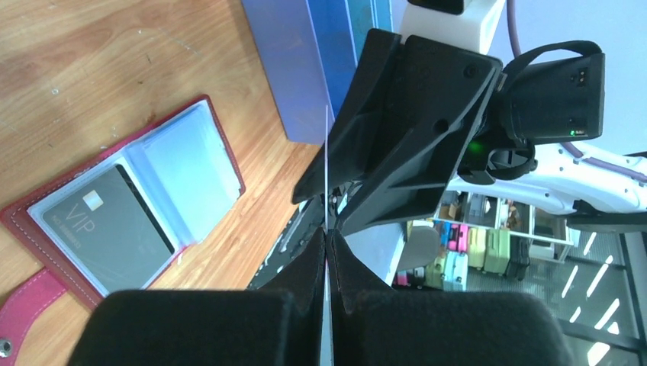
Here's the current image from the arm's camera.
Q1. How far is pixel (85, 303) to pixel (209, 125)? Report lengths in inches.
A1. 6.0in.

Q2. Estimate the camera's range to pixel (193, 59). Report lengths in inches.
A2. 10.4in.

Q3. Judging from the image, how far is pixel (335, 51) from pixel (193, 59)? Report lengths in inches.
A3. 6.6in.

